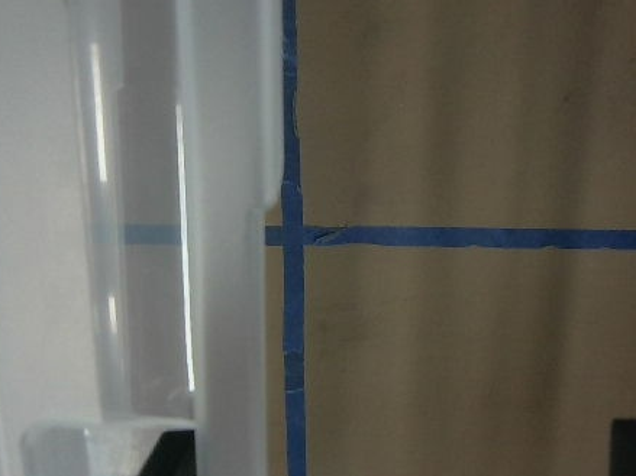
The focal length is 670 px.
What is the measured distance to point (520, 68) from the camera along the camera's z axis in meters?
0.287

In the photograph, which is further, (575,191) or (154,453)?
(575,191)

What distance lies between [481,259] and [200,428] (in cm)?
19.1

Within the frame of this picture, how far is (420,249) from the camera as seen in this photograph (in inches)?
12.53

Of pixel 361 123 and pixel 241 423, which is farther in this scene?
pixel 361 123

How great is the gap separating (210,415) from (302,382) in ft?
0.618

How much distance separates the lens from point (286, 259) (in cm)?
32.5

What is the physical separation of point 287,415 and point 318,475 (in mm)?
39

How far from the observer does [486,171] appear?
0.303m

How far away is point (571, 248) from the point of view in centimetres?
31.2

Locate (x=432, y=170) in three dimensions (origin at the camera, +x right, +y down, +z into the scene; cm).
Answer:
(5.2, -3.1, 30.5)

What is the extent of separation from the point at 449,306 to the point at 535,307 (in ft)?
0.135

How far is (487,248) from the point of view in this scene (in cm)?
31.6

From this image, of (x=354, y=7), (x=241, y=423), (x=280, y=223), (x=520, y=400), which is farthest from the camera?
(x=520, y=400)

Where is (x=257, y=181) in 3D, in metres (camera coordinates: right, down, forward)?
(-0.014, -0.013, 0.156)

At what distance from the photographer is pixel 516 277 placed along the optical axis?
12.56 inches

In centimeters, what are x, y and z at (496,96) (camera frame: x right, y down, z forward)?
(7.9, -6.3, 29.2)

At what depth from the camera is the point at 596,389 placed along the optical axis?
33.5 cm

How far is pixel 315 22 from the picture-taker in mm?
288

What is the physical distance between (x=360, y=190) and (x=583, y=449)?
17.9 cm

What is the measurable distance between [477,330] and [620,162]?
104mm

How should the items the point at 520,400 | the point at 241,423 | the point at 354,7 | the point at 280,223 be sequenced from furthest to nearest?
1. the point at 520,400
2. the point at 280,223
3. the point at 354,7
4. the point at 241,423

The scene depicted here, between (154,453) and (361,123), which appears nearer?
(154,453)
